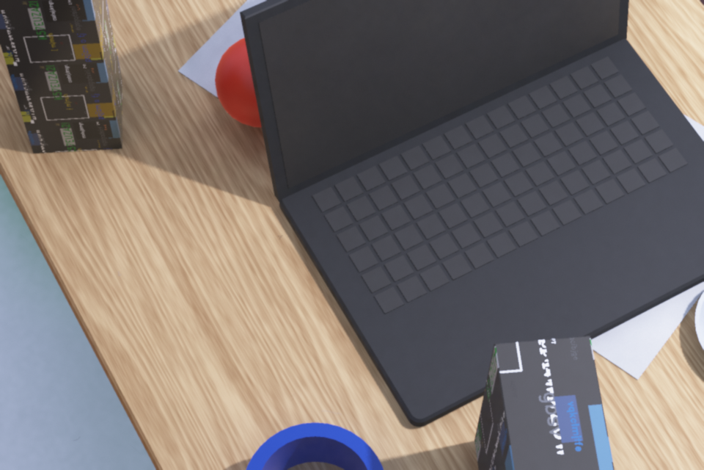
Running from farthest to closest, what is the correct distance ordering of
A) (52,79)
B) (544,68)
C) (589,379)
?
(544,68) > (52,79) > (589,379)

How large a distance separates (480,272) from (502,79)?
0.158 m

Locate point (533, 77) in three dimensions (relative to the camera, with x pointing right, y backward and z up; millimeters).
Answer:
(141, -1298, 122)

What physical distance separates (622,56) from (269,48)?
0.325 m

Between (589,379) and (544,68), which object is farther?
(544,68)

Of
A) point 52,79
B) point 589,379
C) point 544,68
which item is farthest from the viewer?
point 544,68

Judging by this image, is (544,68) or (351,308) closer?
(351,308)

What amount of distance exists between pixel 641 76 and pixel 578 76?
0.049 metres

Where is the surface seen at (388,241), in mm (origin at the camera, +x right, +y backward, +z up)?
(27, -1232, -5)

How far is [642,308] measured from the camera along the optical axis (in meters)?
1.211

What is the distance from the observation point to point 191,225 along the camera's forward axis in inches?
49.28

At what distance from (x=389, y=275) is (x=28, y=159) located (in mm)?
294

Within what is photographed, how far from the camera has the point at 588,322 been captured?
1.204 metres

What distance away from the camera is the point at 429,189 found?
1.254m

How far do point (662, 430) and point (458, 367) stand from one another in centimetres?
15.0

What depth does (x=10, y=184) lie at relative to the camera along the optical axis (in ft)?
4.159

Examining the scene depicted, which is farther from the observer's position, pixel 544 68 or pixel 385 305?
pixel 544 68

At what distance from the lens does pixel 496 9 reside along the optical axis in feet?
4.001

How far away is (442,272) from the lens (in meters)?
1.221

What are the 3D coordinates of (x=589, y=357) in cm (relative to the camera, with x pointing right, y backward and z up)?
(14.5, -102.5, -7.5)

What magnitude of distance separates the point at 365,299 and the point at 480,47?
0.206 m

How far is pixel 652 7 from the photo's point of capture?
1.351m

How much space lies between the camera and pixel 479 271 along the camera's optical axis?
1.222m
